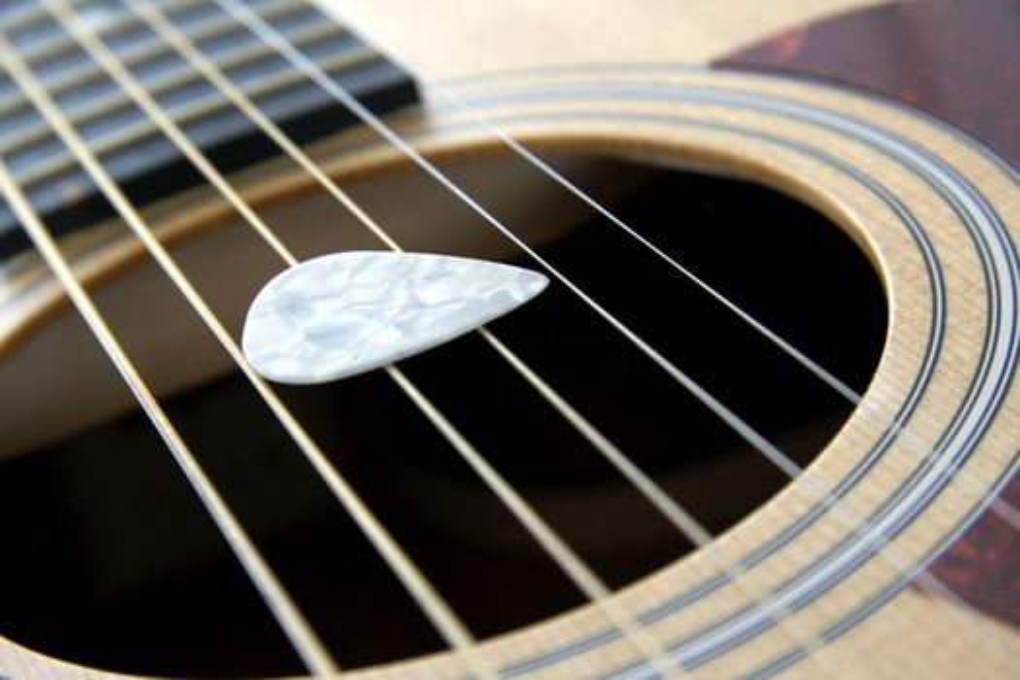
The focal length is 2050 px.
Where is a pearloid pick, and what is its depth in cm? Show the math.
Pixel: (374, 311)
Opposite edges: (241, 339), (541, 276)
Apparent span = sqrt((541 - 241)^2 + (339 - 276)^2) = 307 px
Physical span: about 2.9 cm
Depth = focal length * physical span / apparent span = 2050 * 2.9 / 307 = 19.4 cm
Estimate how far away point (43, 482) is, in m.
0.23
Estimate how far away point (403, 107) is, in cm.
23.4
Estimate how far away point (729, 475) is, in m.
0.21
